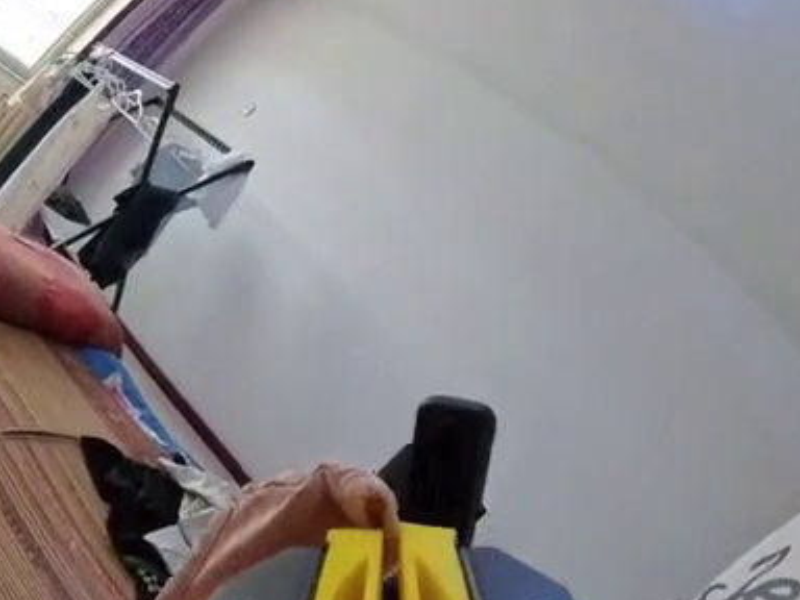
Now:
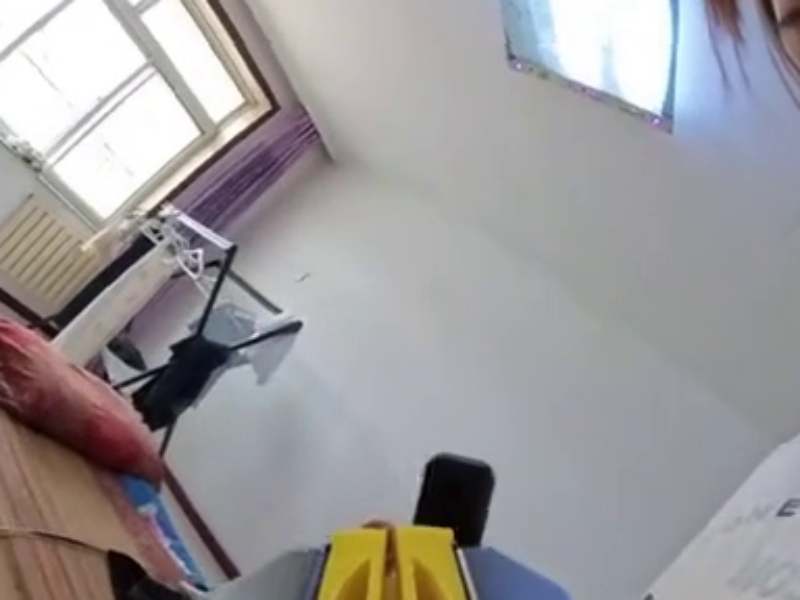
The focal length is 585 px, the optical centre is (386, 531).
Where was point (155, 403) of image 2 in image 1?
[103, 259]
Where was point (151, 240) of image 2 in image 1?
[83, 86]
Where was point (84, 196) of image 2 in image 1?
[6, 46]
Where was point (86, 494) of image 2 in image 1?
[49, 377]
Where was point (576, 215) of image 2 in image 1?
[551, 47]
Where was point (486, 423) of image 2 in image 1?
[462, 268]
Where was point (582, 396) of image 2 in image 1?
[553, 234]
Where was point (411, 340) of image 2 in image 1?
[371, 174]
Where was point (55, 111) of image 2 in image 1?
out of view
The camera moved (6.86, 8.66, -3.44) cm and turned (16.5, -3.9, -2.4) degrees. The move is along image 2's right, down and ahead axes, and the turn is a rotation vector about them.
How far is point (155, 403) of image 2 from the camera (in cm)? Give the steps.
Match in image 1: (103, 259)
Lens distortion: too large to triangulate
Estimated depth ≈ 376.1 cm
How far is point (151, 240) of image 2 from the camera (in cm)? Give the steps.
Match in image 1: (83, 86)
Lens distortion: too large to triangulate
Estimated depth ≈ 407.5 cm
